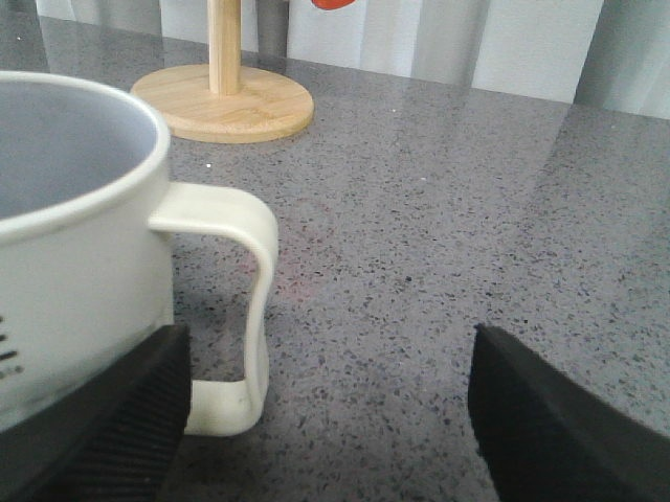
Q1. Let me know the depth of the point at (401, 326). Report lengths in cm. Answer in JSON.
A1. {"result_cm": 21}

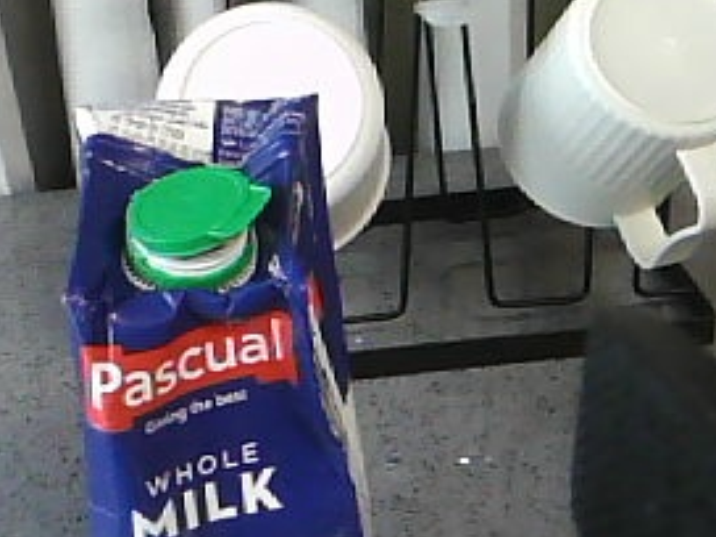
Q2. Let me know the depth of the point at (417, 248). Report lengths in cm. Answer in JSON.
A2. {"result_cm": 63}

